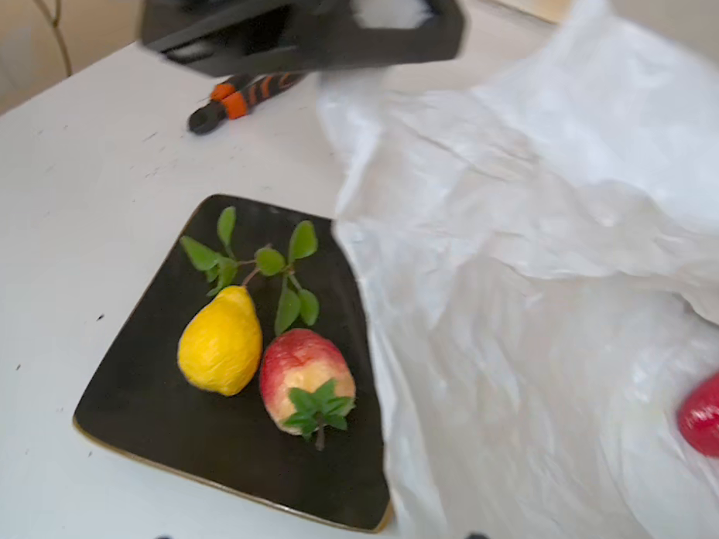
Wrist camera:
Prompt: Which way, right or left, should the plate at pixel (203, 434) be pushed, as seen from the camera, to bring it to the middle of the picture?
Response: right

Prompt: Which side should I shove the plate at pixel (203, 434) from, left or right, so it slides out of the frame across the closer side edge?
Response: right

